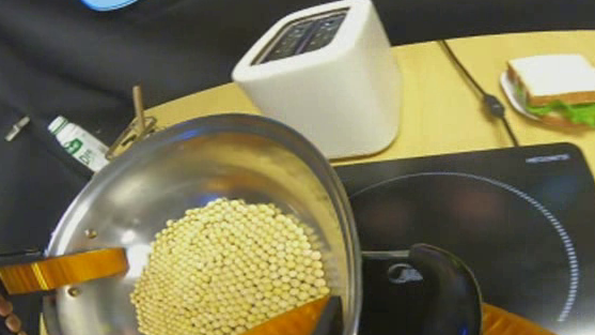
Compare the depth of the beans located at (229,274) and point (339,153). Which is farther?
point (339,153)
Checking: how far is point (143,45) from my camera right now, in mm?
713mm
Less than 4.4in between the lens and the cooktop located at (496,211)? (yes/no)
no
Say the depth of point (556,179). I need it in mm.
177mm
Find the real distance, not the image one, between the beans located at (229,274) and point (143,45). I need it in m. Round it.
0.78m
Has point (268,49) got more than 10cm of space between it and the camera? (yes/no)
yes
